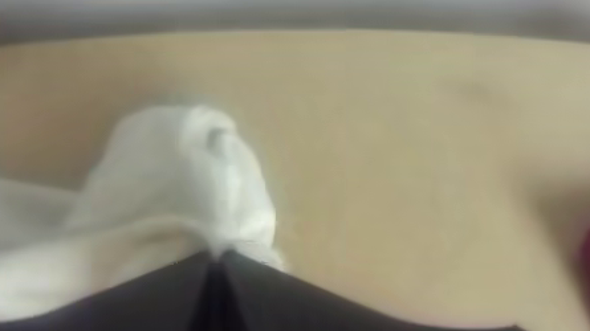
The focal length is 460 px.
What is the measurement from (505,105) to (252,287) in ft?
0.58

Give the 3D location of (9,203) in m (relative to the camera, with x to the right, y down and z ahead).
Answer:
(-0.138, 0.020, 0.191)

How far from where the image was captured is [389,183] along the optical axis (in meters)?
0.19

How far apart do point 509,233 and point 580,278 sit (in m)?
0.04

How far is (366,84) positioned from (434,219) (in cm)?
7.4

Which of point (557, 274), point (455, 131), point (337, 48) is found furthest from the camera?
point (337, 48)

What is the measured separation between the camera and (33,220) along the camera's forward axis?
0.611 ft

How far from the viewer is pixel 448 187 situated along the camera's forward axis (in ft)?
0.61

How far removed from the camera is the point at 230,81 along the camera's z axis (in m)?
0.23

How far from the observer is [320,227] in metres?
0.18

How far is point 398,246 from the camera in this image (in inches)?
6.94

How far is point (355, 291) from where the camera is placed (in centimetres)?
16.9

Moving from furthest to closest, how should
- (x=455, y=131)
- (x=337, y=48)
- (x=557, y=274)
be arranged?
(x=337, y=48) > (x=455, y=131) > (x=557, y=274)

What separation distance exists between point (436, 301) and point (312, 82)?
11.7 cm

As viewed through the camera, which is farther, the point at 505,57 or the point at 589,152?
the point at 505,57

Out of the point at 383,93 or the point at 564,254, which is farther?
the point at 383,93

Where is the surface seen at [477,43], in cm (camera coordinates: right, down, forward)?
(9.8, -6.2, 22.1)

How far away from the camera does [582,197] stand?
17.5cm

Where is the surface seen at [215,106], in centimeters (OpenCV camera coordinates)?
(-3.9, -2.9, 21.9)

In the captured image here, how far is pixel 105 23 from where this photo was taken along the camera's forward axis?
1.307 ft

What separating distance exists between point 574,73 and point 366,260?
15.1cm

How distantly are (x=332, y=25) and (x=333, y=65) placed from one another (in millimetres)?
178
